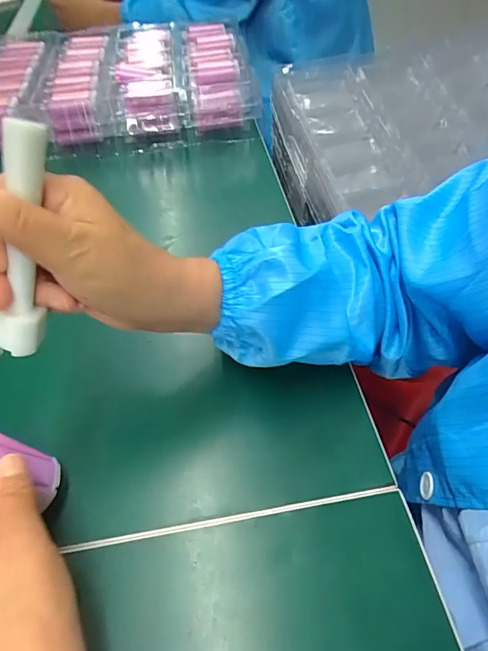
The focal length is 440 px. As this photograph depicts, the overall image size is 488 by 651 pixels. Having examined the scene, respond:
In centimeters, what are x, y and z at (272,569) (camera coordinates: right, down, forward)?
(1.7, 14.8, 26.5)

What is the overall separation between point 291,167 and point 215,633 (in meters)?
0.520

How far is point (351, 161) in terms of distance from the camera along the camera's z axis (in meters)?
0.527

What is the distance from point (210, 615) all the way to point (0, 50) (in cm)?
86.1

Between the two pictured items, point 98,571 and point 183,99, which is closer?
point 98,571

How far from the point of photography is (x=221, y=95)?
59.1 cm

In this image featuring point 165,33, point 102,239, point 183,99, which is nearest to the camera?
point 102,239

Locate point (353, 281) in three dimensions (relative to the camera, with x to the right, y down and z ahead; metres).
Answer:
(0.082, -0.032, 0.325)

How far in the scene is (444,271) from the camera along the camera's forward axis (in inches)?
10.83

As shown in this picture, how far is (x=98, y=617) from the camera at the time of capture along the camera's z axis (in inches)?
9.98

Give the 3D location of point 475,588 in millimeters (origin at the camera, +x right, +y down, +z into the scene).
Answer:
(152, 173, 287)

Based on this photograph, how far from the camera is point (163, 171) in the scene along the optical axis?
597 mm

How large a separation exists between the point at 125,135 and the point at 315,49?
539 millimetres

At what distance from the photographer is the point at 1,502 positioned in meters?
0.233

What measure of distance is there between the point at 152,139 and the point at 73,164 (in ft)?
0.364

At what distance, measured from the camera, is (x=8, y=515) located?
0.227 metres

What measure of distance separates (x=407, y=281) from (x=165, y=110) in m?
0.429

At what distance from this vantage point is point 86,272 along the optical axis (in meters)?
0.230

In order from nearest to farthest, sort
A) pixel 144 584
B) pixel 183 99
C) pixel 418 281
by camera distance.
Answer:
pixel 144 584, pixel 418 281, pixel 183 99

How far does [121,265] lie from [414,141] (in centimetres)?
45.1

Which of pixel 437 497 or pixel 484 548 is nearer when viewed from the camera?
pixel 484 548

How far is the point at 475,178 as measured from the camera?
0.314 metres

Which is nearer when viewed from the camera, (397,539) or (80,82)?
(397,539)
